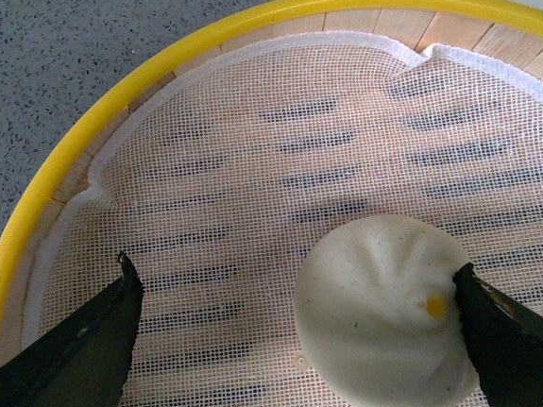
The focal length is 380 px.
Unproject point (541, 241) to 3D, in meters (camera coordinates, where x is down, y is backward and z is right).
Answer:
(0.013, -0.130, 0.092)

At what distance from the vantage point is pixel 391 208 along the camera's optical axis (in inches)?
5.28

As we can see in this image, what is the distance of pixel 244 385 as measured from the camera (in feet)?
0.39

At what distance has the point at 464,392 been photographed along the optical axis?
0.304 feet

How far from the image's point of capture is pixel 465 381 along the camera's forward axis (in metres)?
0.09

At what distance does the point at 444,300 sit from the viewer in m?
0.10

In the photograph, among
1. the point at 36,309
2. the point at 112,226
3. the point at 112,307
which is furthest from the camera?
the point at 112,226

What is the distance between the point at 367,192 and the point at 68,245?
3.94 inches

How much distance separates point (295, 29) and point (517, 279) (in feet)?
0.36

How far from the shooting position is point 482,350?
0.284ft

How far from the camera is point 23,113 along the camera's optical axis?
180mm

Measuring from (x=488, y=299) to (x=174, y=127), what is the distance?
10.3 cm

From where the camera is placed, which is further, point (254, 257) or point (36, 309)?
point (254, 257)

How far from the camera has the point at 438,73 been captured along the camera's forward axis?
0.14m

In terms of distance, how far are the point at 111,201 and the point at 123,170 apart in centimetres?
1.1

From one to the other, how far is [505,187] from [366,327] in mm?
80

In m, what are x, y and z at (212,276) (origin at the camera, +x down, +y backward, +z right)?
(0.025, -0.127, -0.020)

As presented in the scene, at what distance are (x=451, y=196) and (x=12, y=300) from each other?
0.463 feet

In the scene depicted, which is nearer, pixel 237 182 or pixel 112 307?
pixel 112 307

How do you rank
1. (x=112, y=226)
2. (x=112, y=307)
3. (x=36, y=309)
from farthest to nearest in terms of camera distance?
(x=112, y=226)
(x=36, y=309)
(x=112, y=307)

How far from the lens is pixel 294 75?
13.3cm

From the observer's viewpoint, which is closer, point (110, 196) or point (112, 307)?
point (112, 307)

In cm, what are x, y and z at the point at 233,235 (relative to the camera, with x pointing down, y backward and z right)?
(1.1, -13.0, -1.3)
